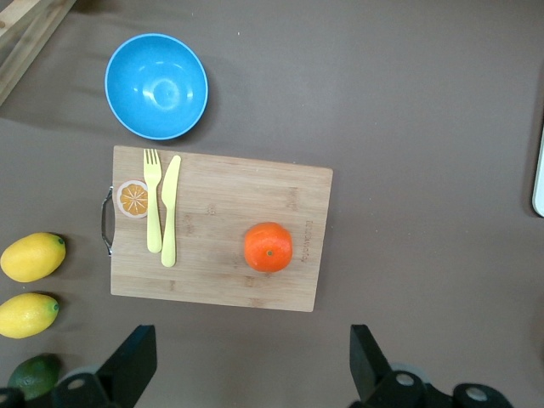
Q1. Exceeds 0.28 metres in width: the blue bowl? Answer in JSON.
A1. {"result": false}

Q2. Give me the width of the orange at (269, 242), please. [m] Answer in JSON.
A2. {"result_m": 0.067}

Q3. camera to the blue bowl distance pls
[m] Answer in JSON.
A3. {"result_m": 0.468}

